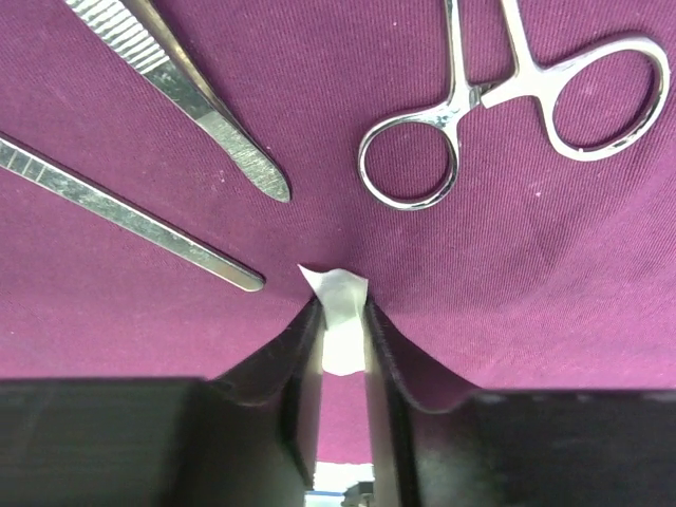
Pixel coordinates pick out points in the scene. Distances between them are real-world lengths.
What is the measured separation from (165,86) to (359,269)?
74 millimetres

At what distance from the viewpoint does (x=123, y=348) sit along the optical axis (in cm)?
16.6

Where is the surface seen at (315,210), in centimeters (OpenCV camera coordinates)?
(-0.8, -1.3, 11.1)

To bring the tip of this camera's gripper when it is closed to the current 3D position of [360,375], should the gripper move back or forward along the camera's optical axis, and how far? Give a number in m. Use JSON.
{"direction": "forward", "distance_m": 0.040}

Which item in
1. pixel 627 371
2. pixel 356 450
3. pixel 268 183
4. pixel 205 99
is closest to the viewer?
pixel 205 99

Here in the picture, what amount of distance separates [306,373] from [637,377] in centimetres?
18.8

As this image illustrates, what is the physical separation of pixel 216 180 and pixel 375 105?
0.141 ft

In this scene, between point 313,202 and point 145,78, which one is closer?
point 145,78

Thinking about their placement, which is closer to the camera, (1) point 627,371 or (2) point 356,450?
(1) point 627,371

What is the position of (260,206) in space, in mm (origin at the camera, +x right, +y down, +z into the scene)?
(-23, -14, 110)

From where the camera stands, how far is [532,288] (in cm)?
13.9

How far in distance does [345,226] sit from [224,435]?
0.082 metres

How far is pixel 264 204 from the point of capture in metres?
0.109

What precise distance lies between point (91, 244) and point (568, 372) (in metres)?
0.198

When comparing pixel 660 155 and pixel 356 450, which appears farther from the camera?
pixel 356 450

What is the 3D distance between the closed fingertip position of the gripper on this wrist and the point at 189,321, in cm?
5.7

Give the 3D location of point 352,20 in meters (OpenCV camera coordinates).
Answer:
(0.001, -0.043, 0.074)

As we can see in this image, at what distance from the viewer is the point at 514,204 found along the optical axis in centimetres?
11.0

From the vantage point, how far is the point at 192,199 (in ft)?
0.352

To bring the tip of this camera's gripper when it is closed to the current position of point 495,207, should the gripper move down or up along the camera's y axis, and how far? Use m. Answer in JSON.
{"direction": "up", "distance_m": 0.032}

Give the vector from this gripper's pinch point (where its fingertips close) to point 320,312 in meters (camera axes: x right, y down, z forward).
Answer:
(-0.007, -0.001, -0.017)

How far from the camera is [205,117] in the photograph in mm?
85

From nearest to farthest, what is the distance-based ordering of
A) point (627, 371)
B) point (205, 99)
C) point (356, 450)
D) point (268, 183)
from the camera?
point (205, 99) → point (268, 183) → point (627, 371) → point (356, 450)

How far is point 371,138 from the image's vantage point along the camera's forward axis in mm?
92

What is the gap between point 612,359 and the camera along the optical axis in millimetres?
181

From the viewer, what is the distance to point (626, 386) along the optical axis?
20.3 centimetres
